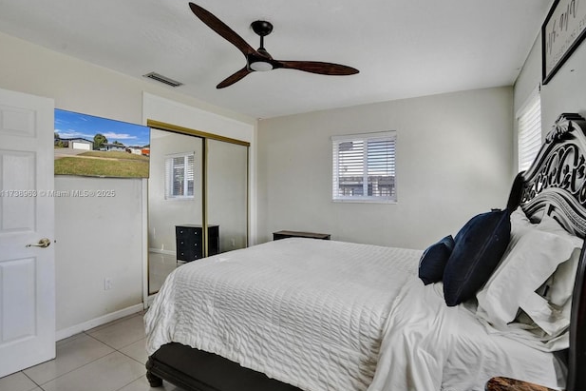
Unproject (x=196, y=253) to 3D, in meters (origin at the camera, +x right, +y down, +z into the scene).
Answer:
(-1.37, 0.82, 4.14)

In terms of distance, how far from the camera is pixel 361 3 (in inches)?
75.3

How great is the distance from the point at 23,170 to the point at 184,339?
6.04ft

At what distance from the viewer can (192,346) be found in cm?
174

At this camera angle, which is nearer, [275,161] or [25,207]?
[25,207]

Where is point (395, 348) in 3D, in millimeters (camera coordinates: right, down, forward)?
(387, 575, 1085)

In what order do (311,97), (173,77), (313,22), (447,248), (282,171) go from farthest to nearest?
(282,171)
(311,97)
(173,77)
(313,22)
(447,248)

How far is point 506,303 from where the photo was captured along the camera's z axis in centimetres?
108

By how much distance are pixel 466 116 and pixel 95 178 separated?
4233 mm

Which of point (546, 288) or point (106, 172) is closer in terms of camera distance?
point (546, 288)

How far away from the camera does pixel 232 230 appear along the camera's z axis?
4753 mm

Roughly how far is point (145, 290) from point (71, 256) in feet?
2.91

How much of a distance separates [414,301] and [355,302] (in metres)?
0.27

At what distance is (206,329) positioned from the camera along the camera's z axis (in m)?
1.71

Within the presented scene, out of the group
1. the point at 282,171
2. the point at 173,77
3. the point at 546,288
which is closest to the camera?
the point at 546,288

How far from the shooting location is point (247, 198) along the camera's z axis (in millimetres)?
5025

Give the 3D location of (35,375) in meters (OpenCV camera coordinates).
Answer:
(-1.89, 1.32, 2.16)

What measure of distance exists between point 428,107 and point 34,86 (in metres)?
4.17

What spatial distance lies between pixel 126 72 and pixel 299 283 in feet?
9.59

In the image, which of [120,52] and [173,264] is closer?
[120,52]

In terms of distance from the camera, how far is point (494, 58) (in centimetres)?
267

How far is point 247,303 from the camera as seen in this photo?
5.16ft

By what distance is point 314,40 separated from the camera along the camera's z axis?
2.39m
